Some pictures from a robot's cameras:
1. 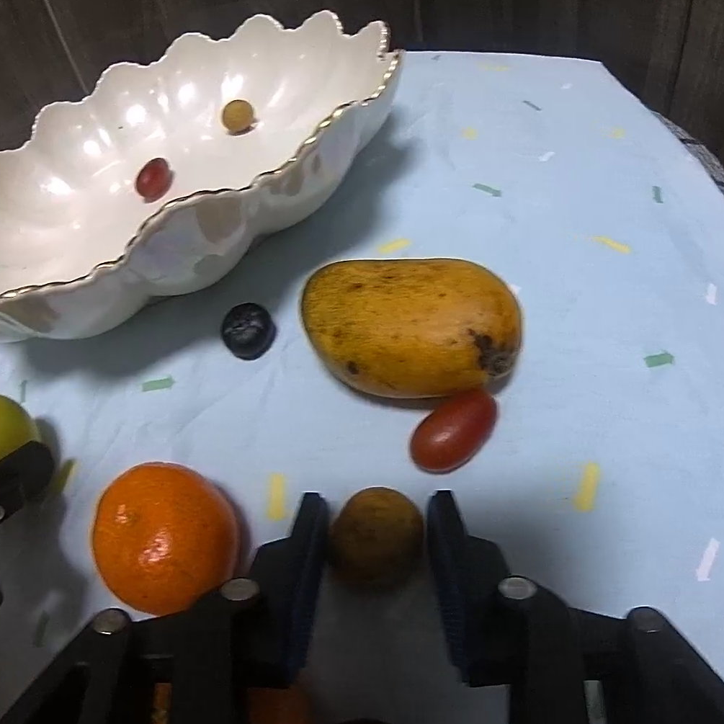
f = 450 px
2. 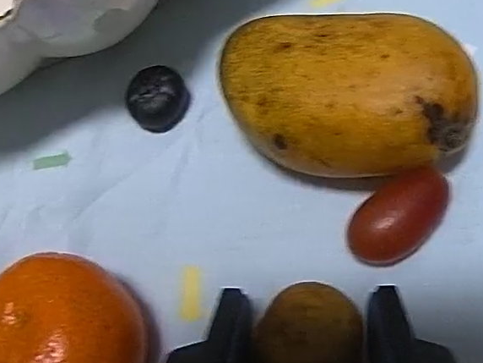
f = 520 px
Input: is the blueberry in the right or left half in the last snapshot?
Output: left
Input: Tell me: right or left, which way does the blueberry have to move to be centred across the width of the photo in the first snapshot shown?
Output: right
